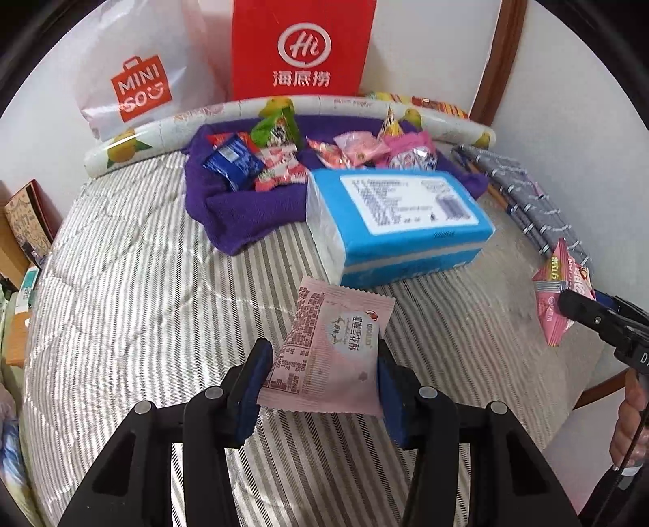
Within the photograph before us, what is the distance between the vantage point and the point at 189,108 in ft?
0.907

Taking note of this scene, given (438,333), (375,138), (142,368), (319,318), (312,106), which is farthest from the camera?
(312,106)

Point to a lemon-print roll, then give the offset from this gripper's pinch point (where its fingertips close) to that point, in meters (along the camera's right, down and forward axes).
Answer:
(170, 130), offset (-0.218, -0.256, 0.136)

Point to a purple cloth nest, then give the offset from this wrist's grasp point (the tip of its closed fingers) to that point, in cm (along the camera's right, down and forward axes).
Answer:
(243, 203), offset (-6.3, -10.0, 6.4)

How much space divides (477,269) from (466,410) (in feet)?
0.702

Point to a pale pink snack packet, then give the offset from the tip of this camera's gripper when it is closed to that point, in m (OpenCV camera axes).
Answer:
[329,349], offset (0.004, -0.006, -0.027)

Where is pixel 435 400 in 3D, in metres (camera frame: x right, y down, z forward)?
(0.038, 0.039, 0.068)

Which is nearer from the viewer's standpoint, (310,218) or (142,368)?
(142,368)

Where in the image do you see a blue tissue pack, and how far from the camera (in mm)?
(398, 215), 169 mm

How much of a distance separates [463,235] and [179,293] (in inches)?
9.36

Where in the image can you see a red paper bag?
(302,49)

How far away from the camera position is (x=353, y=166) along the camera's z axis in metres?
0.271

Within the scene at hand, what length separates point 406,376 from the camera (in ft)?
0.276

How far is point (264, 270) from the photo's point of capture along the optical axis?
0.202 metres

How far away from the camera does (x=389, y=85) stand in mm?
453

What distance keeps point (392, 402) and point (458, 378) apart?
127 millimetres

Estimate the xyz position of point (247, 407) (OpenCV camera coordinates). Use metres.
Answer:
(-0.025, 0.043, 0.074)

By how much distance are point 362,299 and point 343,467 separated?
4.26 inches

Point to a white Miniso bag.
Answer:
(138, 81)

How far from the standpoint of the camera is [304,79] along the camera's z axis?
1.038 feet

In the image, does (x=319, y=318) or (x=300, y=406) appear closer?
(x=300, y=406)

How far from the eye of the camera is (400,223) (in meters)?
0.165

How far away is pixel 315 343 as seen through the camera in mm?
105
